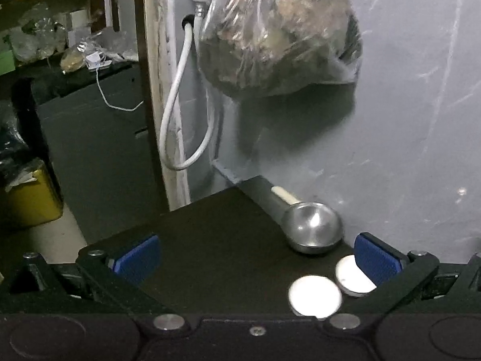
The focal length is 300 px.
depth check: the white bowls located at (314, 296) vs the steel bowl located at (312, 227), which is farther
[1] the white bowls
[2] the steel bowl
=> [2] the steel bowl
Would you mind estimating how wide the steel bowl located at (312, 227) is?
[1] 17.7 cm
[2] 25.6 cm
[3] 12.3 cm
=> [3] 12.3 cm
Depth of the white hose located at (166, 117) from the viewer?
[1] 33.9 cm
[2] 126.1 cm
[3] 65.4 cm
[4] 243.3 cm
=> [3] 65.4 cm
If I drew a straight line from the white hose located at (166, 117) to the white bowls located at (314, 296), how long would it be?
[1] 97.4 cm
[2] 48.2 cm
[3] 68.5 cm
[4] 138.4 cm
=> [2] 48.2 cm
